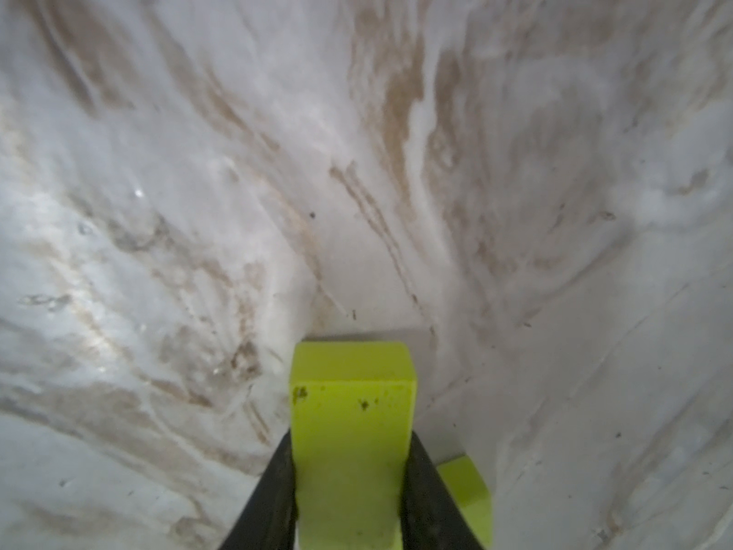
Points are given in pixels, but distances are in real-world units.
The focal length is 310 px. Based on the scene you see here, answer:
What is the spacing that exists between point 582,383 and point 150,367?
14.1 cm

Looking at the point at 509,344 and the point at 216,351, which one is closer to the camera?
the point at 216,351

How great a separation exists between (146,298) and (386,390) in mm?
59

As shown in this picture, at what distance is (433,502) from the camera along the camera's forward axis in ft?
0.224

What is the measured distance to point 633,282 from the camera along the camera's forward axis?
0.107m

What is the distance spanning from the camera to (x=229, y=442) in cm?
8.9

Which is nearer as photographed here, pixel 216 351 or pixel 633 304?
pixel 216 351

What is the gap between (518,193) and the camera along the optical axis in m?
0.084

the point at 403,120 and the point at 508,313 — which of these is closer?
the point at 403,120

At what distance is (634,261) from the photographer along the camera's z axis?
0.340ft

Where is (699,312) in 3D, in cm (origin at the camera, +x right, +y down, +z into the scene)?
(12.3, 1.3, 12.1)

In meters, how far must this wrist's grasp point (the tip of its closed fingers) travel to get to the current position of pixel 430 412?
0.028

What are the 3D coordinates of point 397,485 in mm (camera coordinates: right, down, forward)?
(8, 51, 81)

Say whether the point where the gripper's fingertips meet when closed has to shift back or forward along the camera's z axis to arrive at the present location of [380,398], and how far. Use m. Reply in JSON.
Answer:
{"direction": "back", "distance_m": 0.023}

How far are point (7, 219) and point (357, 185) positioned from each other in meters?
0.072

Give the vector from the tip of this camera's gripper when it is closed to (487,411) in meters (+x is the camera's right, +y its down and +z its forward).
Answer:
(0.047, -0.005, 0.016)

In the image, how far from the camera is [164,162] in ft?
0.200

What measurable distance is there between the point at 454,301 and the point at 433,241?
19 mm

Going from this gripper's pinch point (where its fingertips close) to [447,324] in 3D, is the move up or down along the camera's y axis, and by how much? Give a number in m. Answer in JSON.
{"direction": "up", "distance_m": 0.036}

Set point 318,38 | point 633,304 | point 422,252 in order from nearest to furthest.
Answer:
point 318,38 → point 422,252 → point 633,304

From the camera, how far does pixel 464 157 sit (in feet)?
0.253

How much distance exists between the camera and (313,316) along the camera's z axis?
8.1 centimetres

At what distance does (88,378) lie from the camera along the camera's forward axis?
7.2 centimetres

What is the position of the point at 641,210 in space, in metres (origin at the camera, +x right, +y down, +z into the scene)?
(0.082, -0.018, 0.097)

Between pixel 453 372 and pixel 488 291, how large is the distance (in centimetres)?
2.7

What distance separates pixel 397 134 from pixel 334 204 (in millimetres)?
21

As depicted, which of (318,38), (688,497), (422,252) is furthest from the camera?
(688,497)
